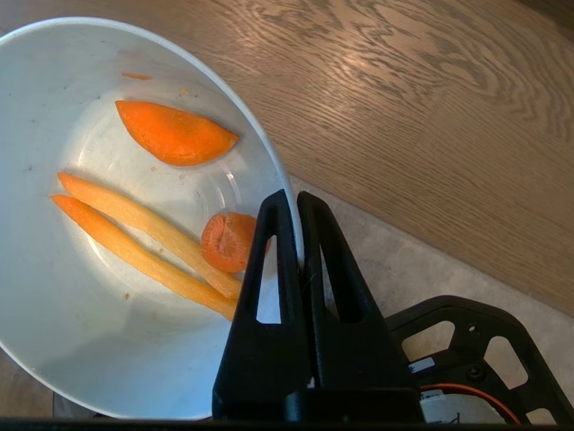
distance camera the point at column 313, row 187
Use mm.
758 mm.
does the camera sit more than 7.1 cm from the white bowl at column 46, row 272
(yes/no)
Yes.
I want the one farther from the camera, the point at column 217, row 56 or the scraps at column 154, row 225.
The point at column 217, row 56.
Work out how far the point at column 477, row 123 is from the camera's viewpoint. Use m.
0.724 m.
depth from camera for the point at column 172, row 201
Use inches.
6.1 in.
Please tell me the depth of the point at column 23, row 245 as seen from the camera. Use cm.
14.2 cm.
